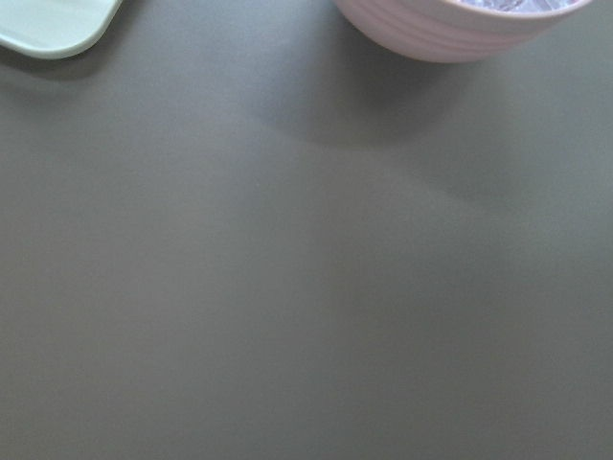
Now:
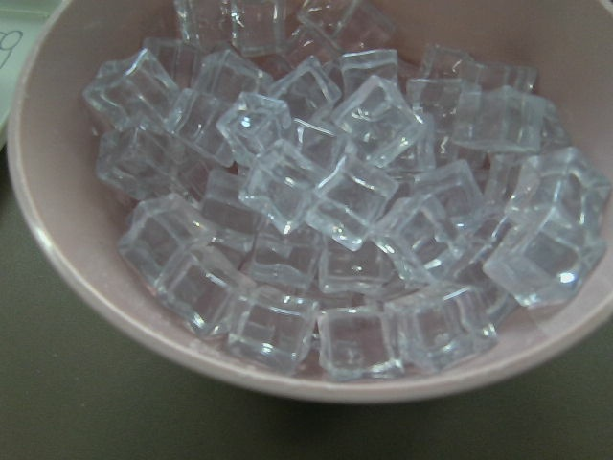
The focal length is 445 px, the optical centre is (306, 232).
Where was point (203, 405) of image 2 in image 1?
[325, 63]
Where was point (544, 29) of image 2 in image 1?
out of view
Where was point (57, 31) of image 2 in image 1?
out of view
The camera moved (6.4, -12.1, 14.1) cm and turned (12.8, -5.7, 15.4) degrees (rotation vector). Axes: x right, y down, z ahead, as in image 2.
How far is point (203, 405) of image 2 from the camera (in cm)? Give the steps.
In image 1: (325, 63)
Lens distortion: small
Corrected for the turn = (325, 63) rotated by (-12.8, 5.7, -15.4) degrees = (336, 163)
Disparity in y = 163 - 405 = -242 px
Pixels from centre = 163 - 232 = -69 px
Depth = (focal length * move down - pixels from centre * move ahead) / disparity = (445 * (-12.1) - (-69) * 14.1) / (-242) = (-5384.5 - (-972.9)) / (-242) = -4411.6 / (-242) = 18.2 cm
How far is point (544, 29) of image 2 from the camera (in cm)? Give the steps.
In image 1: out of view, so can't triangulate
Depth by eye ≈ 17.7 cm
